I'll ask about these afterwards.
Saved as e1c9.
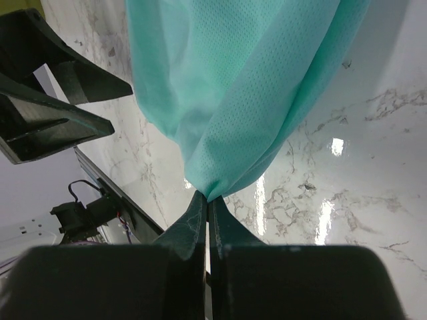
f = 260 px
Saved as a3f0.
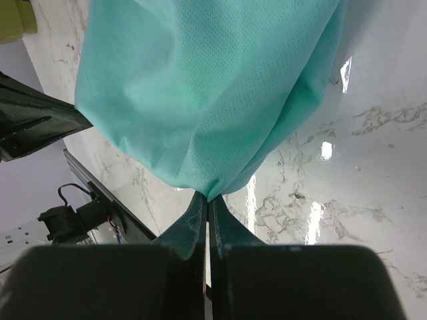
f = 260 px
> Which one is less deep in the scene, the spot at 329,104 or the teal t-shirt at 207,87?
the spot at 329,104
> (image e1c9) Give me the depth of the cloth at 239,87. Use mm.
122 mm
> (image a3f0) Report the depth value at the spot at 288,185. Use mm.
182 mm
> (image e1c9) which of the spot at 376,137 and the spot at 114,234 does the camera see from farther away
the spot at 114,234
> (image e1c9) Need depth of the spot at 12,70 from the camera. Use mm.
237 mm
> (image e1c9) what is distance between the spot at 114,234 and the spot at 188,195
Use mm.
610 mm
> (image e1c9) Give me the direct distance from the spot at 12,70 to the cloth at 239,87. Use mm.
232 mm
